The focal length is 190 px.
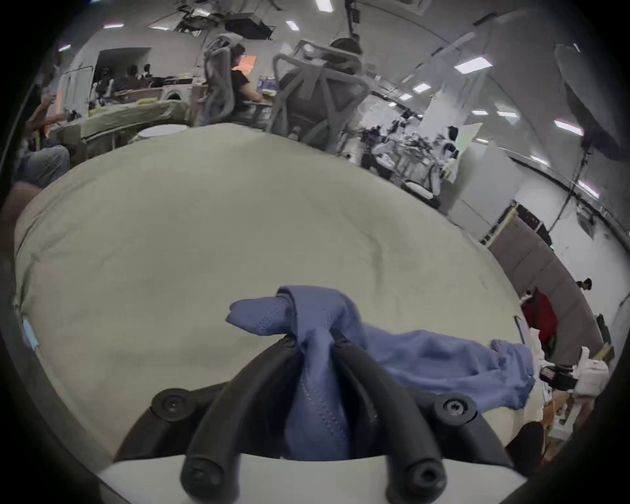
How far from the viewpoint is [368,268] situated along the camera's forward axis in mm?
300

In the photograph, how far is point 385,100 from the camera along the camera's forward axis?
4.961m

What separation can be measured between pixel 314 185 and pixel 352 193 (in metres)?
0.136

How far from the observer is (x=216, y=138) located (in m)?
0.569

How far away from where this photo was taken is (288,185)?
0.429 meters

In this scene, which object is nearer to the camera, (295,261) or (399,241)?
(295,261)

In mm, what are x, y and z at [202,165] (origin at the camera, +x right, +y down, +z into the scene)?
(-277, -214, 371)

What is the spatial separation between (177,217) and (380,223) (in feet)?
1.439

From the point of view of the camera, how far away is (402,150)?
10.064ft

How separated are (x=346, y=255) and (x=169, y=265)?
254mm

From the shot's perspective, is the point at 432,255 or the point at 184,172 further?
the point at 432,255

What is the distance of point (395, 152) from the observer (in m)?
3.167

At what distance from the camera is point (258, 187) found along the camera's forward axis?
14.64 inches

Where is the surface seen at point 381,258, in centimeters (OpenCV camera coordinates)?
(12.4, 1.1, 33.7)

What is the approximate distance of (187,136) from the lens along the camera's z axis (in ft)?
1.743

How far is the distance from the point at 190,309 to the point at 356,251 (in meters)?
0.266

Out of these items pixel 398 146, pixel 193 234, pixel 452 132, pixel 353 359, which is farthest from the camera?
pixel 398 146

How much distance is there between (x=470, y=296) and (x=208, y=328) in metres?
0.566

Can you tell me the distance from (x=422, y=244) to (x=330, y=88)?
78.7 centimetres

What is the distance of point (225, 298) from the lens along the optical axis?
0.176 m

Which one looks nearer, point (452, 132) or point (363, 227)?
point (363, 227)

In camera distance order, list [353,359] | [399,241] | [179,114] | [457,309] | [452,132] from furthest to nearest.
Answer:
[452,132] → [179,114] → [399,241] → [457,309] → [353,359]

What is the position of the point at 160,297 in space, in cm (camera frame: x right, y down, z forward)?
(-15.7, 4.6, 14.3)
